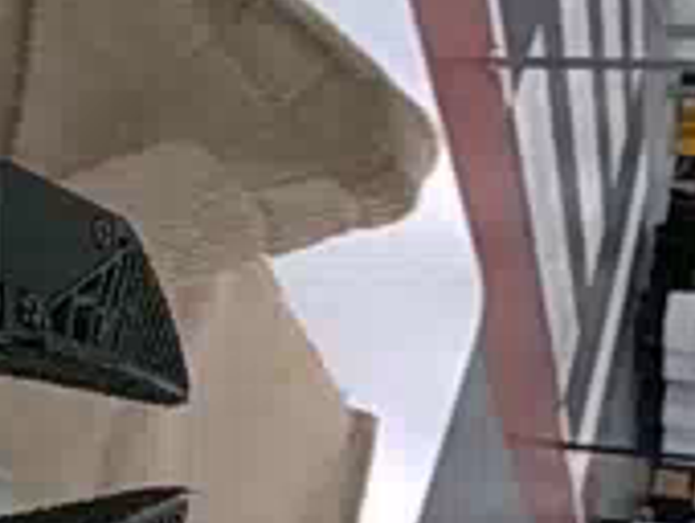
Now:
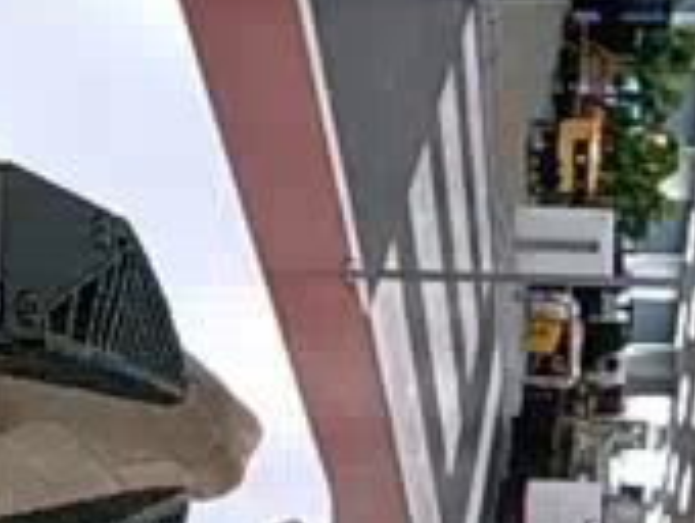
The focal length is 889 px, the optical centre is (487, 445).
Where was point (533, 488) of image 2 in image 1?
[675, 300]
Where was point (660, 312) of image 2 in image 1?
out of view
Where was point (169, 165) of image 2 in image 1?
out of view
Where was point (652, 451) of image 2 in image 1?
out of view
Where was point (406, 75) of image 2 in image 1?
out of view
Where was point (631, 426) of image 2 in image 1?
out of view
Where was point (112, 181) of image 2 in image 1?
out of view
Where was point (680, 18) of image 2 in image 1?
out of view
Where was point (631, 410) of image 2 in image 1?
out of view
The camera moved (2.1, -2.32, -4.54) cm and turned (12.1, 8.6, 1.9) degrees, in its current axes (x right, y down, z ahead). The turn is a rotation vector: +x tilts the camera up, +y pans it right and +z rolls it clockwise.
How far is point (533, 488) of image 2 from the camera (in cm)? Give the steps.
Match in image 1: (675, 300)
Lens distortion: small
Without the rotation = (675, 300) rotated by (-12.1, -8.6, -1.9) degrees = (535, 487)
Parallax in x = 535 - 533 = 2 px, too small to triangulate
Estimated depth: about 876.8 cm
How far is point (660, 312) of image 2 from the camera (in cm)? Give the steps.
Match in image 1: out of view, so can't triangulate
Estimated depth: about 955.3 cm
